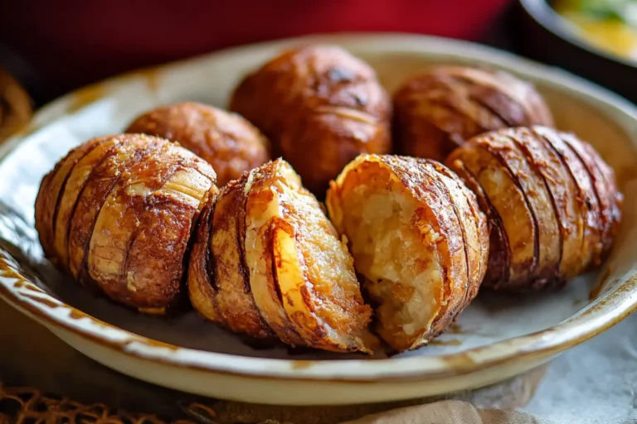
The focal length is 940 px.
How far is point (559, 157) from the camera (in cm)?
27.6
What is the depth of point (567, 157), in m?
0.28
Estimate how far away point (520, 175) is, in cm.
27.1
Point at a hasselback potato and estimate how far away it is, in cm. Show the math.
Pixel: (411, 243)
Endpoints: (380, 155), (441, 330)
Span in the image = √((441 − 380)² + (330 − 155)²) = 185 px
Physical span ≈ 5.0 cm
Distance = focal length × physical span / span in the image = 940 × 5.0 / 185 = 25.4 cm
